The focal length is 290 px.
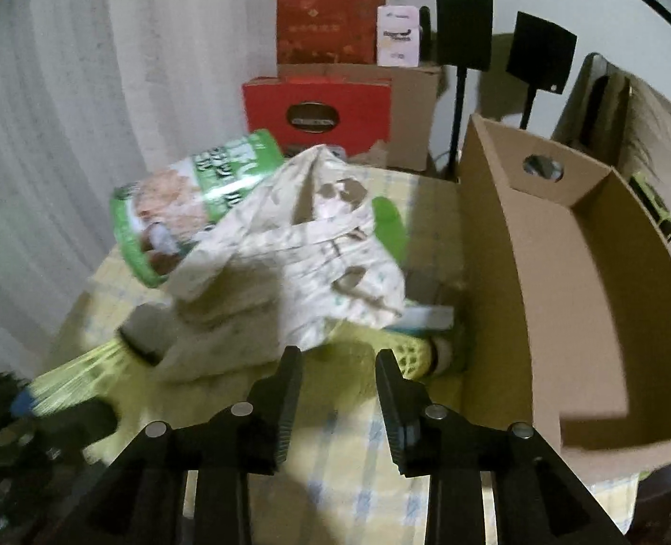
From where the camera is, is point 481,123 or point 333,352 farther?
point 481,123

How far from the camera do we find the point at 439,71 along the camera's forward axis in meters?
0.503

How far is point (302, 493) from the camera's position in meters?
0.132

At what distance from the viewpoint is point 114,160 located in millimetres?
317

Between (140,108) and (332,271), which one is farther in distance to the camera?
(140,108)

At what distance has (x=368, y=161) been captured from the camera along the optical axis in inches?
23.78

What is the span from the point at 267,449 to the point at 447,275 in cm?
21.3

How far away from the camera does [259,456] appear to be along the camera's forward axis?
0.062 m

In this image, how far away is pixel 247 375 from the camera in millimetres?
183

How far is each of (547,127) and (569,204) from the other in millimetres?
739

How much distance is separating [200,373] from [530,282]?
0.210 m

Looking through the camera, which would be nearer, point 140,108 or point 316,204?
point 316,204

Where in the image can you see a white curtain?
(60, 130)

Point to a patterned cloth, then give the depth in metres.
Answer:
(297,267), 0.188 metres

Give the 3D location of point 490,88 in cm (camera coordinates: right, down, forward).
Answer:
(51.8, -62.5, 74.0)

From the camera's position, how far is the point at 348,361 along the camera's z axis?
19.0 centimetres

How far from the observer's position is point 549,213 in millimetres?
301

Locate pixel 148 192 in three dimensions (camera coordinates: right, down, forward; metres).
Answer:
(-0.140, -0.061, 0.181)

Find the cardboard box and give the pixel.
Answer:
[582, 273]

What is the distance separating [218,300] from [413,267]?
160 millimetres
